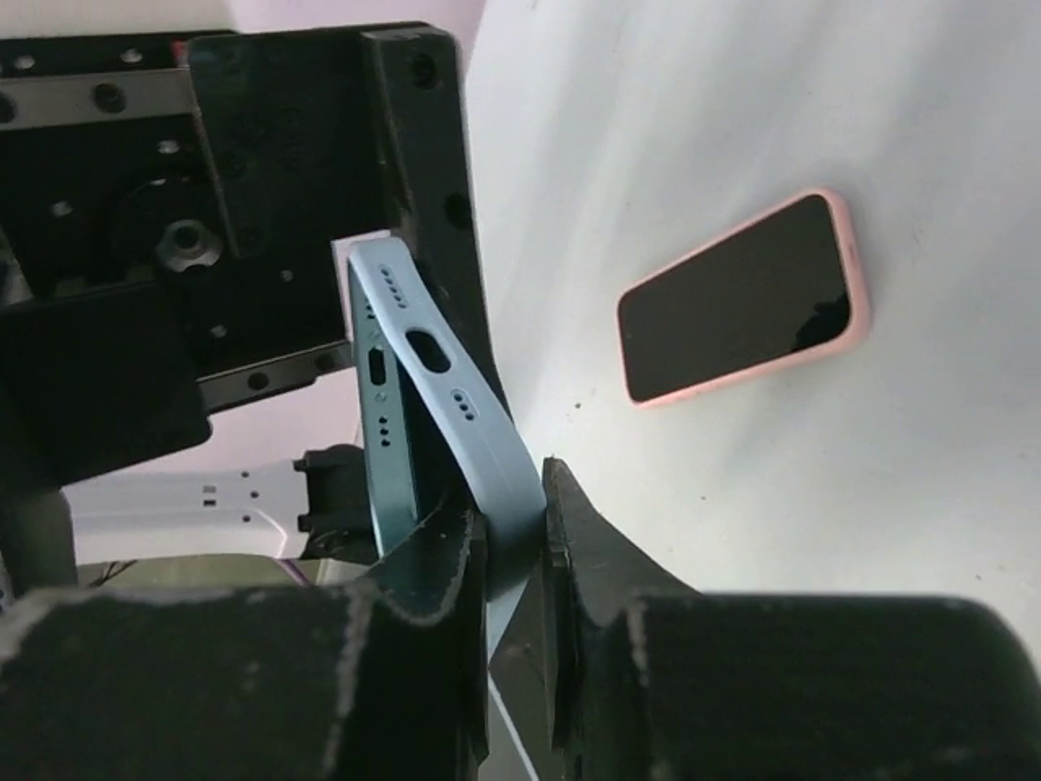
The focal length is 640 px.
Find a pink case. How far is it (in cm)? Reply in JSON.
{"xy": [740, 300], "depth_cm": 30.9}
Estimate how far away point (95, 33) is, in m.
0.14
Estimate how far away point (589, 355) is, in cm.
42.4
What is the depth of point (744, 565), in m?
0.31
